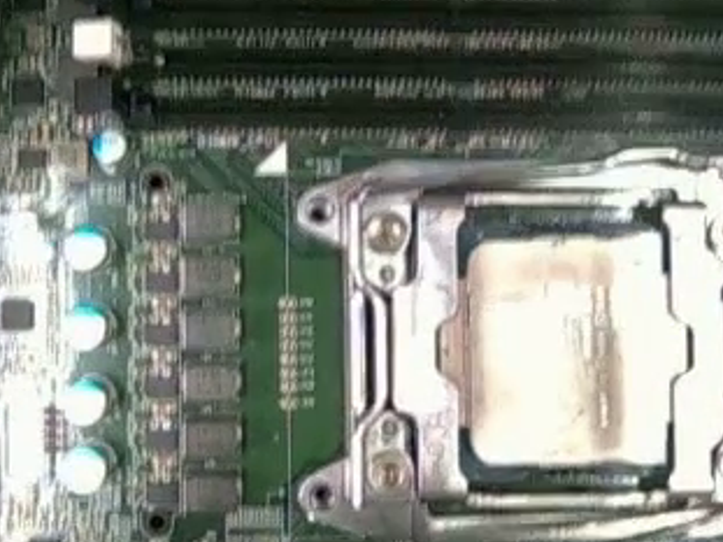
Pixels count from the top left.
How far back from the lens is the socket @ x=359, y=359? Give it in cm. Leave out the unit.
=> 18
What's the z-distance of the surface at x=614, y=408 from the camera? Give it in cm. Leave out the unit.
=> 18
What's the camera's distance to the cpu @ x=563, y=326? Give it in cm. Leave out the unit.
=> 18
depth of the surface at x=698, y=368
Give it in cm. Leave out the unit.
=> 19
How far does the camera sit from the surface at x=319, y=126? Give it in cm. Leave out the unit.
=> 19
